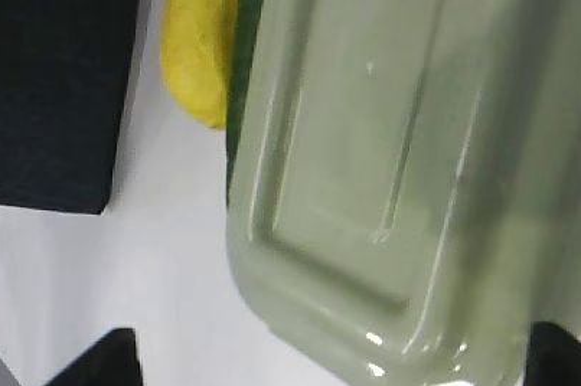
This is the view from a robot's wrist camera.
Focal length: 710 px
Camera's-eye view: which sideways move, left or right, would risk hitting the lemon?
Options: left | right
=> left
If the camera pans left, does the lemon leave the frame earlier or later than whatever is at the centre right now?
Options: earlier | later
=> later
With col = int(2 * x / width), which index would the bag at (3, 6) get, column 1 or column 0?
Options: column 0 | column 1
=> column 0
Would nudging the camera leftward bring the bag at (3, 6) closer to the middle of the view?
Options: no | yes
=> yes
